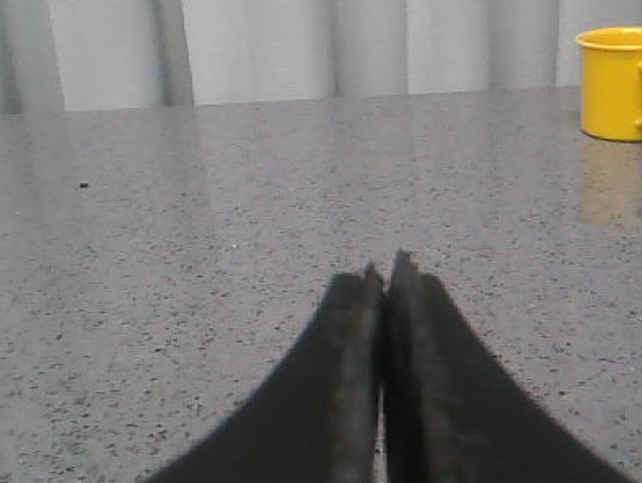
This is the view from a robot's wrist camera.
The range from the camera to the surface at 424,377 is 8.9 centimetres.
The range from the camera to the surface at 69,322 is 37.7 centimetres.
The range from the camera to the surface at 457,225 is 43.0 centimetres.
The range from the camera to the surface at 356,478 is 7.0 centimetres.
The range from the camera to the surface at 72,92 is 74.0 centimetres.
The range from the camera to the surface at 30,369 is 34.3 centimetres.
